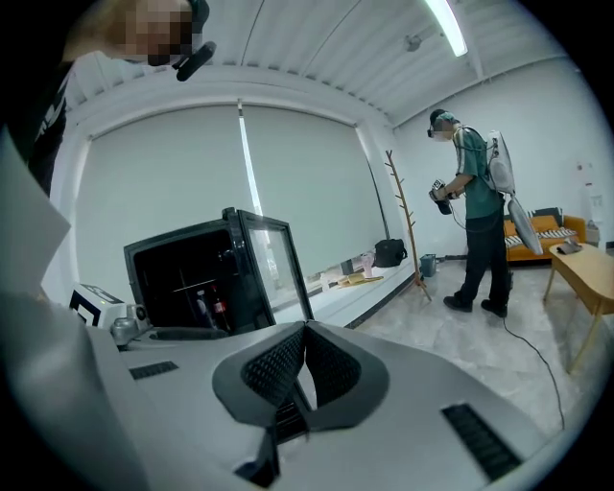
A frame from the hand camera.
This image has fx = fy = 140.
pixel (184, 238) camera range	34 cm
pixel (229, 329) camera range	60 cm
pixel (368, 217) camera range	178 cm
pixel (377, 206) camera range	190 cm
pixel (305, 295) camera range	73 cm
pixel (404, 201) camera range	138 cm
